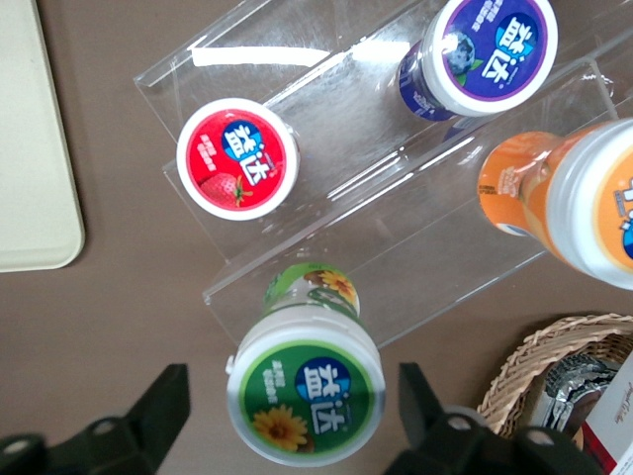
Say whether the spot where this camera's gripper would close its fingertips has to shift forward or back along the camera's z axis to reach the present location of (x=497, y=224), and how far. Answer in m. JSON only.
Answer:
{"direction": "forward", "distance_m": 0.036}

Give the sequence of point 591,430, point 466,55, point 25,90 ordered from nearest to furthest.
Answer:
point 466,55 < point 591,430 < point 25,90

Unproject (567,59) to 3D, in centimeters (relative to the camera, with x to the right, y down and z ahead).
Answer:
(20.7, -15.0, 31.7)

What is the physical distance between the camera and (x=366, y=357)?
0.413ft

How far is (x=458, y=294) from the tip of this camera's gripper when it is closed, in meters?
0.108

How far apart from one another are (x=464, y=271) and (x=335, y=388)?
0.118m

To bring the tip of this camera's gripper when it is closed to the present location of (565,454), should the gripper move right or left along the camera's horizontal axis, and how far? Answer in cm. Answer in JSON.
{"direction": "right", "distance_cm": 6.5}

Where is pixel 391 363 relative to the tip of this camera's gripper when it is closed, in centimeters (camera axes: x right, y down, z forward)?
(8.0, 7.2, 22.4)

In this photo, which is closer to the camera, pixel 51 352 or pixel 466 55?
pixel 466 55

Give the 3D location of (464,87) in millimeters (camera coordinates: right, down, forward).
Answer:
(63, -66, 167)

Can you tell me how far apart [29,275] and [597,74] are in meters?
0.467

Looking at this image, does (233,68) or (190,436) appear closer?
(233,68)

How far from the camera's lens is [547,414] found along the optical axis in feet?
1.020

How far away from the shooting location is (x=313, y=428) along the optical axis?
13.0 cm

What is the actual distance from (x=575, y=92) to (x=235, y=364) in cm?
20.2

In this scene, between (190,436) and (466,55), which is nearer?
(466,55)

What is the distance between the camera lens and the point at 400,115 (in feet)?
1.076

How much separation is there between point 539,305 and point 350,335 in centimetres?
31.1

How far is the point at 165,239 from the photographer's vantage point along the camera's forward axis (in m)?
0.355

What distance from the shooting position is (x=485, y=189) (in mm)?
186

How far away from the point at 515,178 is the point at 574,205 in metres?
0.046

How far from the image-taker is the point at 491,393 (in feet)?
1.169

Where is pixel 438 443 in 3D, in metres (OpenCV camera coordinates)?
(0.028, 0.048, 0.089)

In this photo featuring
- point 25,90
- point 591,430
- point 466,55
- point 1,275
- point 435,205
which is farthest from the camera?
point 1,275

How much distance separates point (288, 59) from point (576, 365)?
1.130 ft

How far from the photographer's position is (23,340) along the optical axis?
377 millimetres

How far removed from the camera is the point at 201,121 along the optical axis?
0.553 ft
